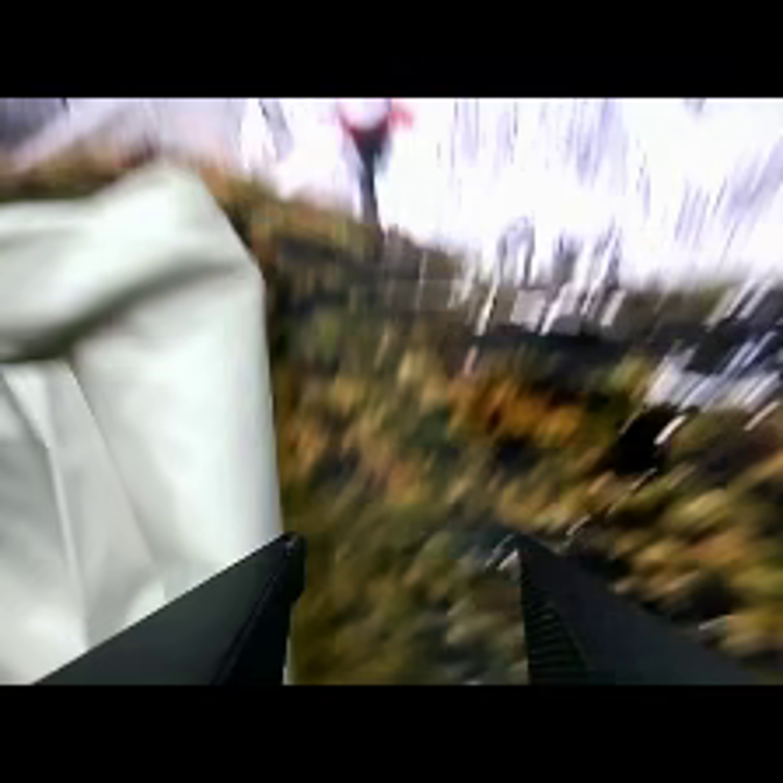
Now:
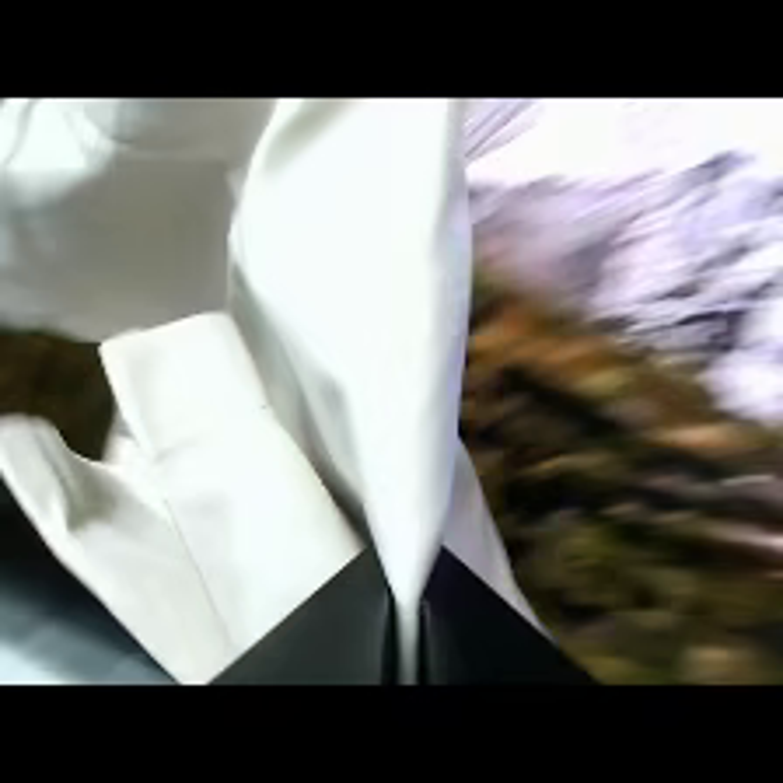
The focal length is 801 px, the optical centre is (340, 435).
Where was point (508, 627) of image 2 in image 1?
on the gripper
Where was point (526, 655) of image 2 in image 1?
on the gripper
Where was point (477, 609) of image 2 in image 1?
on the gripper
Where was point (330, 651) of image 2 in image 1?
on the gripper
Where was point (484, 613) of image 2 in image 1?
on the gripper
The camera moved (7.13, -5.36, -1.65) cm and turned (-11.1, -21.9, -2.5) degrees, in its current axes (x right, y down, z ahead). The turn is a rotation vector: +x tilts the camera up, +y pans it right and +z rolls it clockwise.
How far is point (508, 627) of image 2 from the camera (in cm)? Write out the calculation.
Same point in image 1: it moves with the camera, so can't triangulate
Estimated depth: about 11.9 cm
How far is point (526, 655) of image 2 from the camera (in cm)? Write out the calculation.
Same point in image 1: it moves with the camera, so can't triangulate
Estimated depth: about 11.0 cm
